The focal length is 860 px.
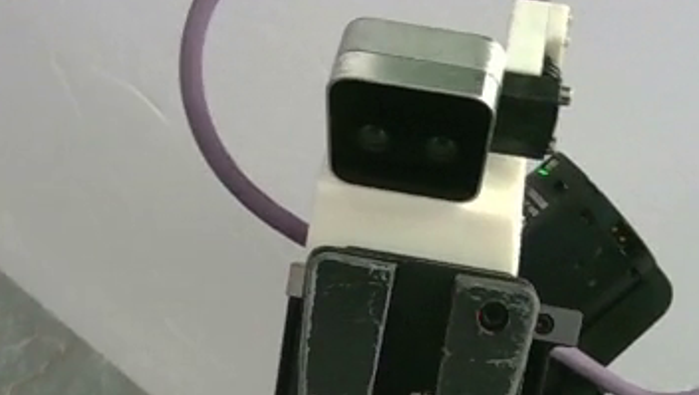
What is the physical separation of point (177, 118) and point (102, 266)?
0.436 ft

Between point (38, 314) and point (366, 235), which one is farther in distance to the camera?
point (38, 314)

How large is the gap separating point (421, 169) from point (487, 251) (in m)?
0.028

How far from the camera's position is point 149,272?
0.684 m

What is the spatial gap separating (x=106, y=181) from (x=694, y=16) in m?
0.455

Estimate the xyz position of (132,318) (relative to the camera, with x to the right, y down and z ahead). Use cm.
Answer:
(-17.4, 9.8, 68.8)

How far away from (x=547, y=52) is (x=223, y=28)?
455 mm

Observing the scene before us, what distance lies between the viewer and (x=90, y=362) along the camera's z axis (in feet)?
2.094

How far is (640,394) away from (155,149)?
17.39 inches

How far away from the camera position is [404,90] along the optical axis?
212 mm

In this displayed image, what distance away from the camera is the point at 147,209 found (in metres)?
0.679

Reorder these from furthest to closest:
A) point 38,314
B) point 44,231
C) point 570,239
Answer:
1. point 44,231
2. point 38,314
3. point 570,239

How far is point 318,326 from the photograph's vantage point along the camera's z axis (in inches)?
8.43

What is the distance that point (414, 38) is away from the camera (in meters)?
0.224

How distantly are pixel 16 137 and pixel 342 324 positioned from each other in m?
0.536

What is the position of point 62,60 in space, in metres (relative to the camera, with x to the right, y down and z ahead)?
(-0.215, -0.101, 0.672)

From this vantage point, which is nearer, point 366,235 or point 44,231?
point 366,235

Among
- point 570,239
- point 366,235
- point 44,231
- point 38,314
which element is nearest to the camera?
point 366,235

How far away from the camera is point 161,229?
2.231ft

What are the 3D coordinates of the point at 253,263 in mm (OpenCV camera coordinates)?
(-75, 53, 678)

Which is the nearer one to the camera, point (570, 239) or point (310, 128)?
point (570, 239)

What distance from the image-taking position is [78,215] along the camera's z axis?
68.4 centimetres

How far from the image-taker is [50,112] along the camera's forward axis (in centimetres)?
67.7
